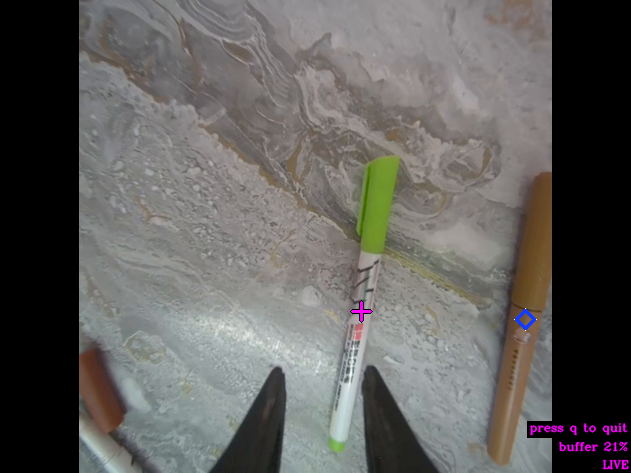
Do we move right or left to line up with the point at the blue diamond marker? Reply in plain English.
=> That's right.
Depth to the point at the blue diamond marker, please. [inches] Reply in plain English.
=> About 4.9 inches from the camera.
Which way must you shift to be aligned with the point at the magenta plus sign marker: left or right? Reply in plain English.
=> Pretty sure it's right.
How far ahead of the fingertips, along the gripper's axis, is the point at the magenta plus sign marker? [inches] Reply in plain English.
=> Something like 1.6 inches.
